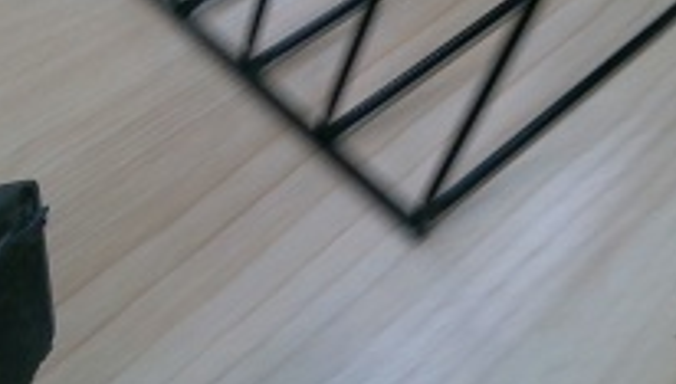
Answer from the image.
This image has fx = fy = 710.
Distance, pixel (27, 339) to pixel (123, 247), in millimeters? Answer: 83 millimeters
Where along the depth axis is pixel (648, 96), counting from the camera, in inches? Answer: 7.3 inches
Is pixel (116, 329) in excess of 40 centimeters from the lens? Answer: No
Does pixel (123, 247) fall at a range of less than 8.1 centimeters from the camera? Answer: No
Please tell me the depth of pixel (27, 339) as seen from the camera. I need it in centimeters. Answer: 8.4 centimeters
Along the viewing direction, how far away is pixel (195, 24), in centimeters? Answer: 20.1 centimeters
